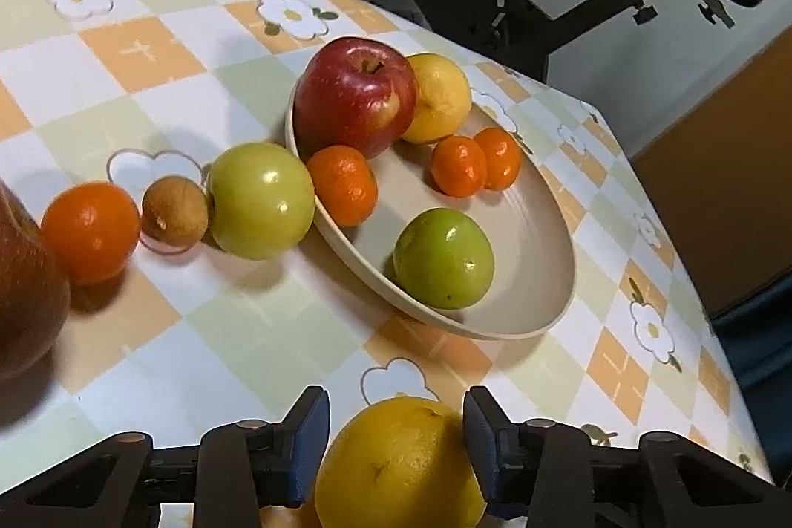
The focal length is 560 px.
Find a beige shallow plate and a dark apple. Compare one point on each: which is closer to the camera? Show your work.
Beige shallow plate: at (524, 225), depth ≈ 35.9 cm
Dark apple: at (355, 94), depth ≈ 24.6 cm
Depths: 24.6 < 35.9
Closer to the camera: dark apple
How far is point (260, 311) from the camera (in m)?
0.222
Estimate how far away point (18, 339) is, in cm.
12.4
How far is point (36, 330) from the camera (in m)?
0.130
